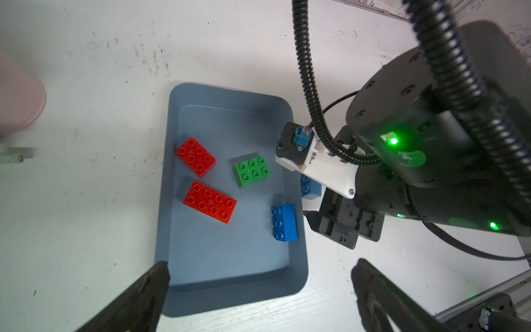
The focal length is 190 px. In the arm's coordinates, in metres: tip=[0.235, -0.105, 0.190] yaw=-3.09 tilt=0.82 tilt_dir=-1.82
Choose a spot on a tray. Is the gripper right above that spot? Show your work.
Tray: pixel (229, 92)
Going straight down, the gripper lands at: (223, 242)
Gap right in the image ≈ -0.005 m, after correcting for the viewing angle (in raw pixels, the point is right of the landing spot)
Gap up in the image ≈ 0.209 m
Image right, in the arm's axes = (cos(yaw), sin(yaw)) = (cos(-3.09), sin(-3.09)) = (-0.999, -0.052)
Image up, in the arm's axes = (-sin(yaw), cos(yaw)) = (0.052, -0.999)
Move = gap right * image right + gap up * image up = -0.005 * (-0.999, -0.052) + 0.209 * (0.052, -0.999) = (0.016, -0.209) m
Target = tip + move = (0.235, -0.105) + (0.016, -0.209) = (0.251, -0.314) m
Length of the move = sqrt(0.016^2 + (-0.209)^2) = 0.210 m
Lined up (within 0.02 m)? 0.210 >= 0.02, so no
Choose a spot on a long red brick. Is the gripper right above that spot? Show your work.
Long red brick: pixel (209, 201)
Going straight down, the gripper lands at: (223, 242)
Gap right in the image ≈ -0.023 m
Gap up in the image ≈ 0.050 m
Image right, in the arm's axes = (cos(yaw), sin(yaw)) = (cos(-3.09), sin(-3.09)) = (-0.999, -0.052)
Image up, in the arm's axes = (-sin(yaw), cos(yaw)) = (0.052, -0.999)
Move = gap right * image right + gap up * image up = -0.023 * (-0.999, -0.052) + 0.050 * (0.052, -0.999) = (0.026, -0.049) m
Target = tip + move = (0.235, -0.105) + (0.026, -0.049) = (0.261, -0.154) m
Length of the move = sqrt(0.026^2 + (-0.049)^2) = 0.055 m
Lined up (within 0.02 m)? 0.055 >= 0.02, so no
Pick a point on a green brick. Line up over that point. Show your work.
Green brick: pixel (252, 171)
Going straight down, the gripper lands at: (223, 242)
Gap right in the image ≈ 0.035 m
Gap up in the image ≈ 0.092 m
Image right, in the arm's axes = (cos(yaw), sin(yaw)) = (cos(-3.09), sin(-3.09)) = (-0.999, -0.052)
Image up, in the arm's axes = (-sin(yaw), cos(yaw)) = (0.052, -0.999)
Move = gap right * image right + gap up * image up = 0.035 * (-0.999, -0.052) + 0.092 * (0.052, -0.999) = (-0.030, -0.094) m
Target = tip + move = (0.235, -0.105) + (-0.030, -0.094) = (0.205, -0.199) m
Length of the move = sqrt((-0.030)^2 + (-0.094)^2) = 0.099 m
Lined up before the move (within 0.02 m)? 0.099 >= 0.02, so no
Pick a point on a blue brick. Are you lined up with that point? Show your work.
Blue brick: pixel (283, 223)
Going straight down, the gripper lands at: (223, 242)
Gap right in the image ≈ 0.079 m
Gap up in the image ≈ 0.024 m
Image right, in the arm's axes = (cos(yaw), sin(yaw)) = (cos(-3.09), sin(-3.09)) = (-0.999, -0.052)
Image up, in the arm's axes = (-sin(yaw), cos(yaw)) = (0.052, -0.999)
Move = gap right * image right + gap up * image up = 0.079 * (-0.999, -0.052) + 0.024 * (0.052, -0.999) = (-0.078, -0.028) m
Target = tip + move = (0.235, -0.105) + (-0.078, -0.028) = (0.157, -0.133) m
Length of the move = sqrt((-0.078)^2 + (-0.028)^2) = 0.083 m
Lined up (within 0.02 m)? 0.083 >= 0.02, so no
